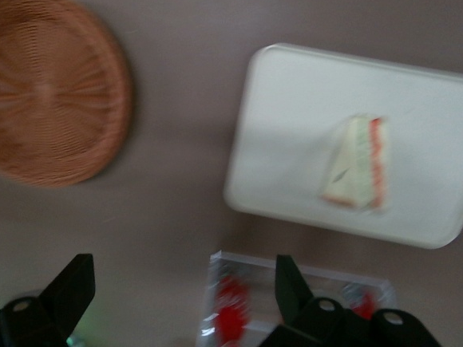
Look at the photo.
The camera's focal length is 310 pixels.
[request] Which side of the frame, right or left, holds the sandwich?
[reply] right
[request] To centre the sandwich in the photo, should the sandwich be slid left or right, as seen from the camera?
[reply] left
